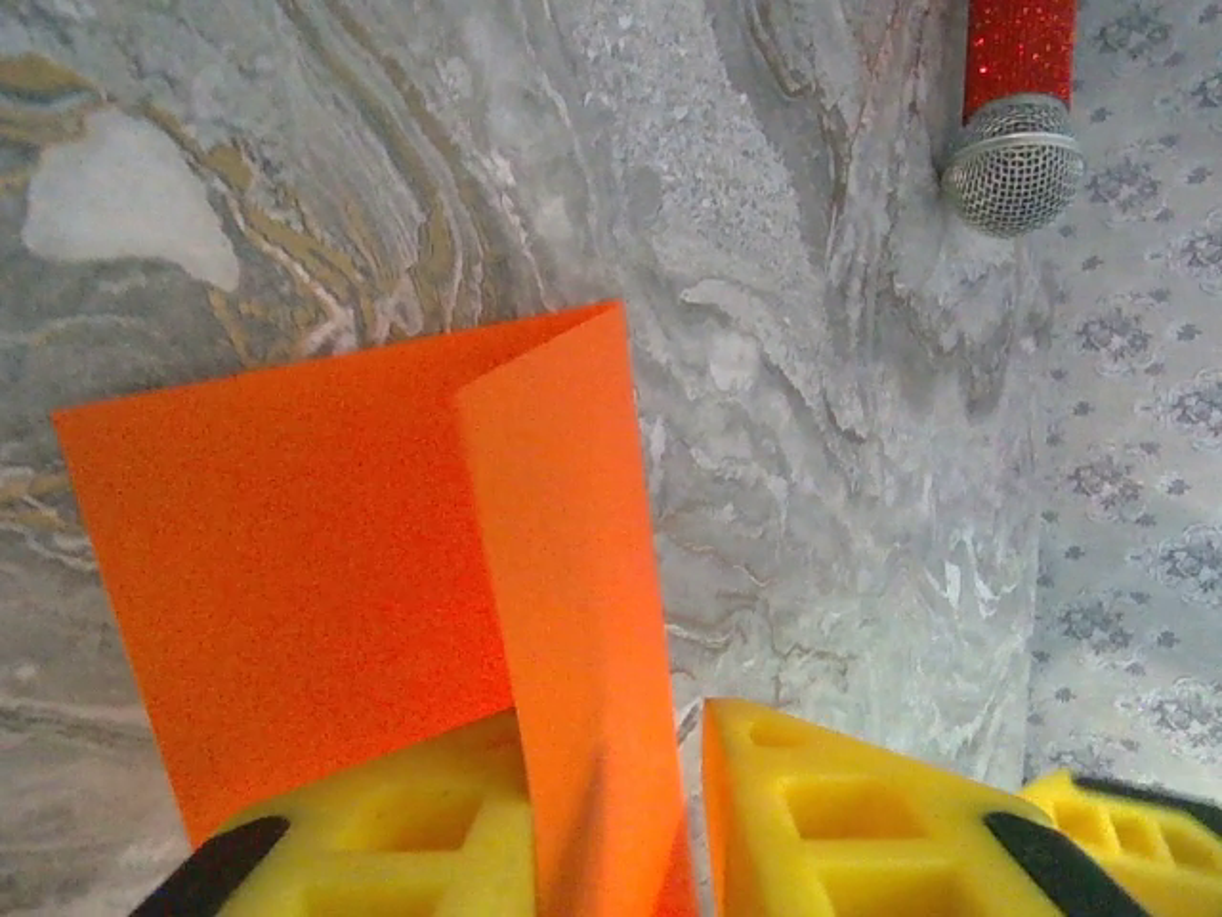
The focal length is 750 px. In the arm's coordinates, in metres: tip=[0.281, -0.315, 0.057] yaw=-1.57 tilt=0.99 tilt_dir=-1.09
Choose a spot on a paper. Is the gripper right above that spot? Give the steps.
Paper: at (308, 554)
Spot straight below the gripper: (436, 680)
Error right in the image ≈ -0.020 m
Error up in the image ≈ 0.022 m
Image right, in the arm's axes = (cos(yaw), sin(yaw)) = (cos(-1.57), sin(-1.57)) = (0.001, -1.000)
Image up, in the arm's axes = (-sin(yaw), cos(yaw)) = (1.000, 0.001)
Move = error right × image right + error up × image up = -0.020 × (0.001, -1.000) + 0.022 × (1.000, 0.001) = (0.022, 0.020) m
Target = tip + move = (0.281, -0.315) + (0.022, 0.020) = (0.303, -0.295) m
Distance to move = √(0.022² + 0.020²) = 0.030 m
Lined up (within 0.02 m)? 0.030 ≥ 0.02, so no
